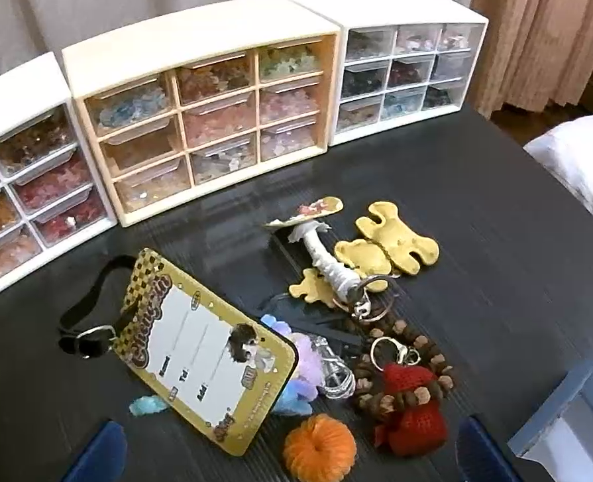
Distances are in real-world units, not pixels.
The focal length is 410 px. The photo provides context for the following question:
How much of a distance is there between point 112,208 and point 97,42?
127mm

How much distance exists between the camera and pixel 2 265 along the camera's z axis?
244 millimetres

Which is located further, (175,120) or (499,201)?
(499,201)

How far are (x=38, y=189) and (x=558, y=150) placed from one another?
1.957ft

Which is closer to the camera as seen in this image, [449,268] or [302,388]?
[302,388]

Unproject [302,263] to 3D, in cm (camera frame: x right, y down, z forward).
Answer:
(0.4, 1.5, 27.3)

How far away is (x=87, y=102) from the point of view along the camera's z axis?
0.691 ft

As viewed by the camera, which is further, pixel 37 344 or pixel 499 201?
pixel 499 201

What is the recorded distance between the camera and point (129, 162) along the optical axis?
0.26m

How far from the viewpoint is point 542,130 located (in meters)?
1.35

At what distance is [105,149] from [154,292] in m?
0.11

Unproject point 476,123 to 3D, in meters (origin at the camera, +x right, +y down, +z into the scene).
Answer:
(0.196, -0.135, 0.408)

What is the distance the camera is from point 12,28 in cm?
53.0

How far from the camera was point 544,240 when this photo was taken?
30.2cm

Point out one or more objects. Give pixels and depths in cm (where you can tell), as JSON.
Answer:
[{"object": "red knitted charm", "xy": [411, 418], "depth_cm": 18.0}, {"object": "brown bead bracelet", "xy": [421, 362]}, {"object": "yellow card holder", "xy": [203, 362], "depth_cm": 18.4}, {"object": "mushroom keychain", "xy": [315, 248], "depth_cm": 26.5}, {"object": "orange pom-pom", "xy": [319, 457], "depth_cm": 17.3}]

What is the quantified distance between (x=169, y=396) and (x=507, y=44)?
122.7cm

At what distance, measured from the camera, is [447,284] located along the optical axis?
0.27m

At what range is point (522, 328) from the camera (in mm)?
247
